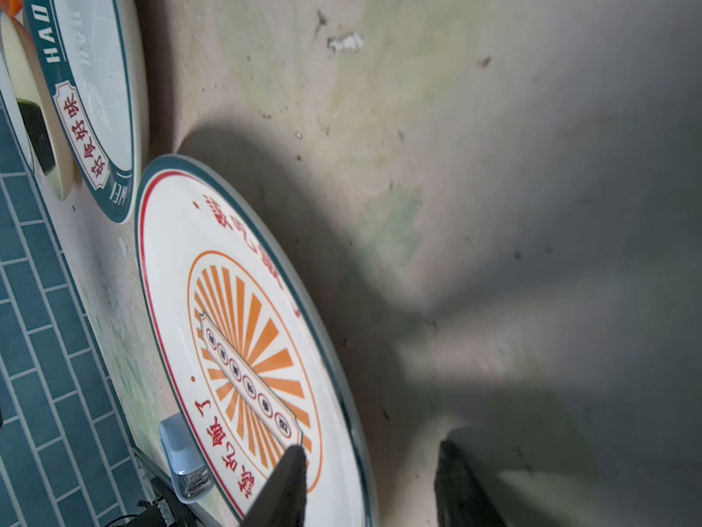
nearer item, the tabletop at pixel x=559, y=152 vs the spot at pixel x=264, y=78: The tabletop at pixel x=559, y=152
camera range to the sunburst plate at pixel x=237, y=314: 153 millimeters
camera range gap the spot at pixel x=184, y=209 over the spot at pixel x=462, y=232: 78 millimeters
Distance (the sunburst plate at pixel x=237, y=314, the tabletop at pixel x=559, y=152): 133 millimeters
